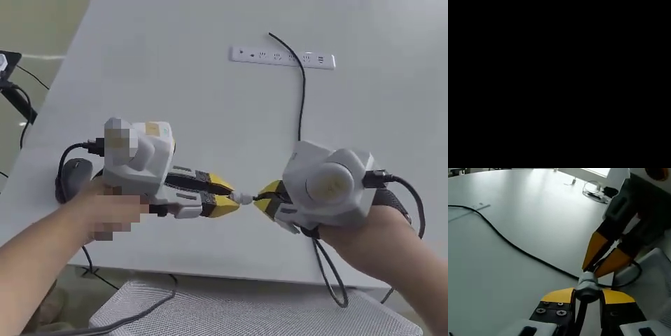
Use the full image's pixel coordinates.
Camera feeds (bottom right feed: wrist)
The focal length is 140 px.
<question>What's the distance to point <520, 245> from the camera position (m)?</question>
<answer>0.414</answer>
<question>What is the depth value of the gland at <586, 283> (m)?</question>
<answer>0.118</answer>
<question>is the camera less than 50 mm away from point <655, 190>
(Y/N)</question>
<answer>N</answer>
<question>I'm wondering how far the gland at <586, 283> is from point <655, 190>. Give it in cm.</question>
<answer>12.5</answer>
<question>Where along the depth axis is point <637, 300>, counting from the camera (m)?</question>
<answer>0.287</answer>
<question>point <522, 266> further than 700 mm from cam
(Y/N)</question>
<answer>N</answer>
